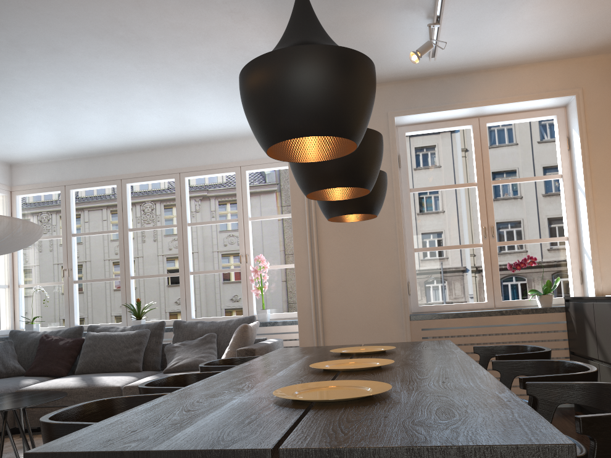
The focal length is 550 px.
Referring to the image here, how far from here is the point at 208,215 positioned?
62.7 meters

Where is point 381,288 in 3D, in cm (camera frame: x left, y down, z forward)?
(-63, 50, 454)

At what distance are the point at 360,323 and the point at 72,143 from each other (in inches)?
141

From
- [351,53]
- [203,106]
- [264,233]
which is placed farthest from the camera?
[264,233]

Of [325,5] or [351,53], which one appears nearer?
[351,53]

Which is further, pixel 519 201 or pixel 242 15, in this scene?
pixel 519 201

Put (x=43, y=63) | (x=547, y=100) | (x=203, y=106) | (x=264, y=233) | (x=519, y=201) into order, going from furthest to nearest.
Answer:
1. (x=264, y=233)
2. (x=519, y=201)
3. (x=203, y=106)
4. (x=547, y=100)
5. (x=43, y=63)

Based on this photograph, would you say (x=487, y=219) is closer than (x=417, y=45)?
No

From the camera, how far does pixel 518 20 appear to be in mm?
3827

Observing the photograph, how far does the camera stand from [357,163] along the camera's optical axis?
219 centimetres

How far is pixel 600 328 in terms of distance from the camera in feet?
11.5

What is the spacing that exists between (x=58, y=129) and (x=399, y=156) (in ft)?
10.7

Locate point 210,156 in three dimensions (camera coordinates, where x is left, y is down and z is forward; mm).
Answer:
(1025, -777, 5972)

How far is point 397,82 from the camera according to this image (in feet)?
15.5

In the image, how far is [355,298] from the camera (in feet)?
15.0

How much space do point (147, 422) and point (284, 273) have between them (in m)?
58.6

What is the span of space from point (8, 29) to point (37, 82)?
2.67 ft

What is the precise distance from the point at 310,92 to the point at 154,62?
2956mm

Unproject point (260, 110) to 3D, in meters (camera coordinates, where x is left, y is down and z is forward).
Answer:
(0.12, -0.33, 1.55)

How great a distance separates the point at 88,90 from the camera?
4488 mm

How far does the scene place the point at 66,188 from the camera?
6.22m

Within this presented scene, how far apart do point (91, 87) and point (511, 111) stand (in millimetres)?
3473

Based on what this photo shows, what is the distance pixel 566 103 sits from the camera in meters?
4.65
